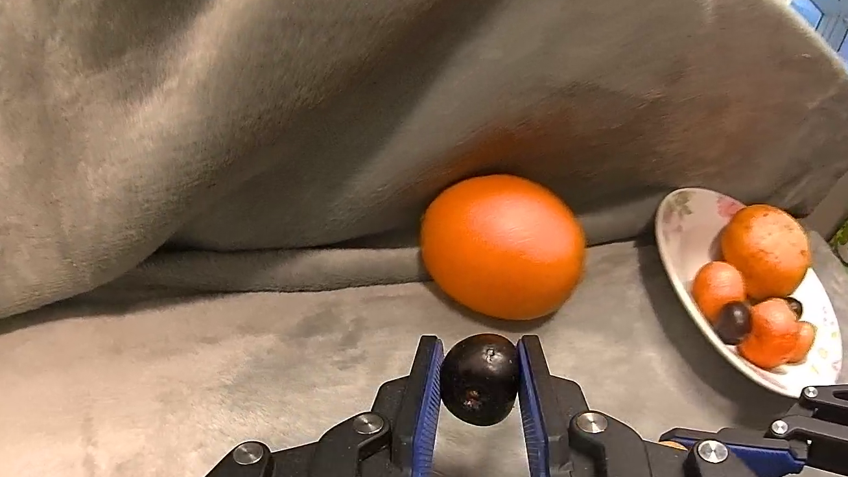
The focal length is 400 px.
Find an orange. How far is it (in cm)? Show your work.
Position in the image: (504, 245)
Opposite edges: (422, 219), (582, 272)
Span in pixels = sqrt((582 - 422)**2 + (272 - 219)**2) = 169 px
True span ~ 7.3 cm
Depth = focal length * true span / span in pixels = 400 * 7.3 / 169 = 17.3 cm
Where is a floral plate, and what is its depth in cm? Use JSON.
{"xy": [690, 216], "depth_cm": 26.1}
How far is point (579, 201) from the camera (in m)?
0.222
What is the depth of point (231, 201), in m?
0.136
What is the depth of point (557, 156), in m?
0.180
